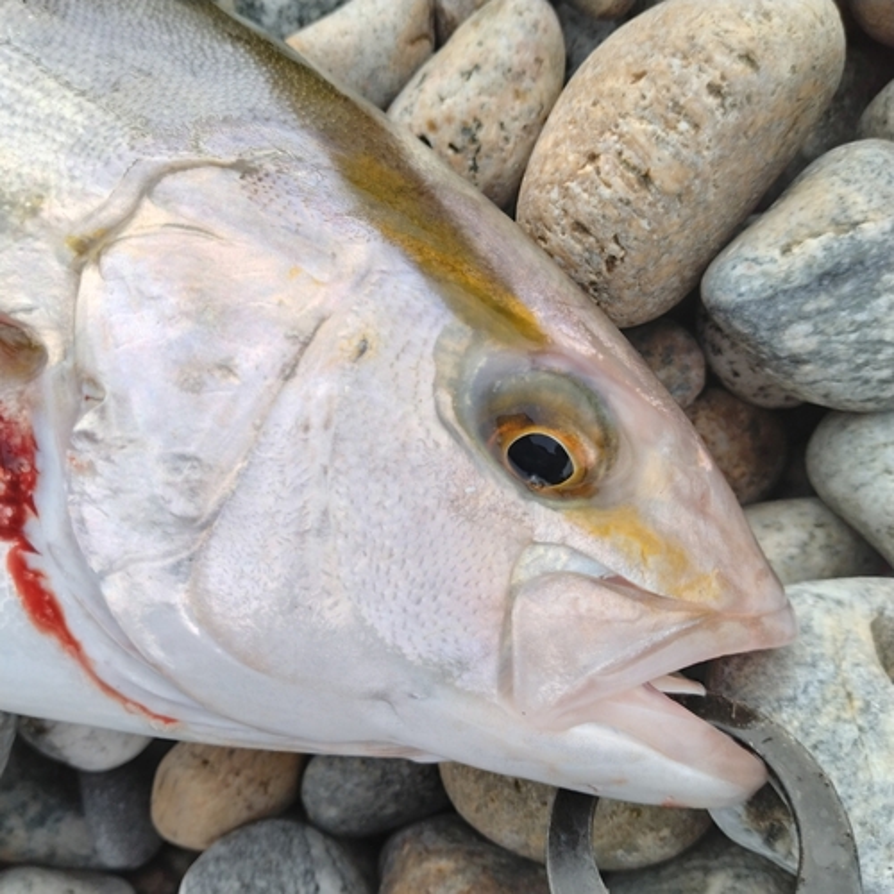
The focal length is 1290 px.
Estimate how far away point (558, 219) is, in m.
0.314
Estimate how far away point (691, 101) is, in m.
0.298
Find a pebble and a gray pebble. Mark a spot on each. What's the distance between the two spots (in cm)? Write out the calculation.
Pebble: at (531, 814), depth ≈ 31.7 cm
Gray pebble: at (369, 792), depth ≈ 34.1 cm
Offset in the image plane ≈ 4.1 cm
Depth offset = 34.1 − 31.7 = 2.4 cm
Distance = √(offset in the image plane² + depth offset²) = √(4.1² + 2.4²) = 4.8 cm
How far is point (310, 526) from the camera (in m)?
0.245
